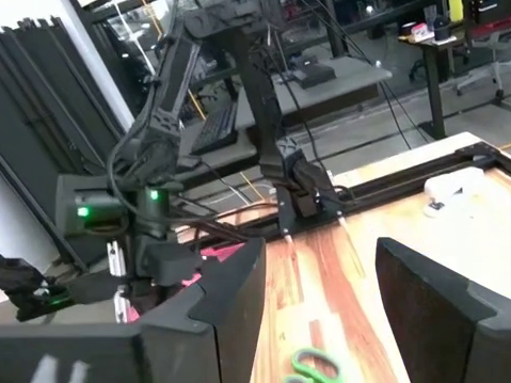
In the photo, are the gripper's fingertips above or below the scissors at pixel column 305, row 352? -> above
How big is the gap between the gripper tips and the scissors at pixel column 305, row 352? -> 372mm
